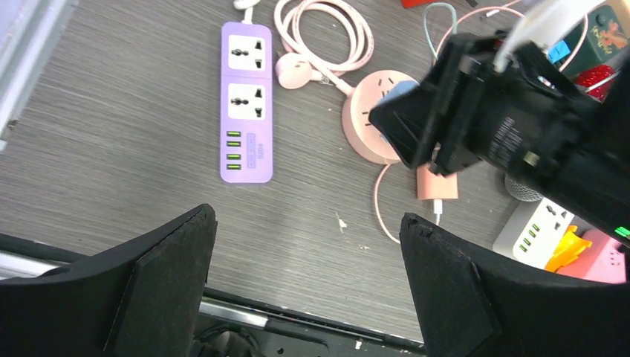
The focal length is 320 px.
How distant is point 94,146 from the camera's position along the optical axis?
0.984ft

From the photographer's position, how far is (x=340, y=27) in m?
0.375

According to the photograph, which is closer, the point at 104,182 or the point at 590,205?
the point at 590,205

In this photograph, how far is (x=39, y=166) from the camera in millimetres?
287

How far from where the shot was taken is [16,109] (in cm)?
29.2

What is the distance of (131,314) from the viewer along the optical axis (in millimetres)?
79

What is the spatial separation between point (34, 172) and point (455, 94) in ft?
1.167

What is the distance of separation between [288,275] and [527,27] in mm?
282

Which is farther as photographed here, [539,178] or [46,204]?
[46,204]

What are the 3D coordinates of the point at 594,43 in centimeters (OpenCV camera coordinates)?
(30.9, -15.0, 35.2)

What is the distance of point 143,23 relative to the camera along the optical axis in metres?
0.321

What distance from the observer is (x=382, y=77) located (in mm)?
349

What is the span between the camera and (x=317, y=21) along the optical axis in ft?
1.210

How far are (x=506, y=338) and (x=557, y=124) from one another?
154 millimetres

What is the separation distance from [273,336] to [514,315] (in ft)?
0.952

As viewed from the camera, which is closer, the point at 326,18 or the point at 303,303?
the point at 303,303

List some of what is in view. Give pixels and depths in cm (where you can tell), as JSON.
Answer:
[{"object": "white power strip", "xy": [535, 224], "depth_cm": 38.0}, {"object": "coiled pink cable", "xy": [328, 30]}, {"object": "round socket", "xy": [367, 123]}, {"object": "purple strip", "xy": [246, 111], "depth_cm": 30.8}, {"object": "small pink adapter", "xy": [437, 182]}]

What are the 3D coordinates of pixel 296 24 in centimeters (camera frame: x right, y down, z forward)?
(-2.1, -17.1, 35.4)
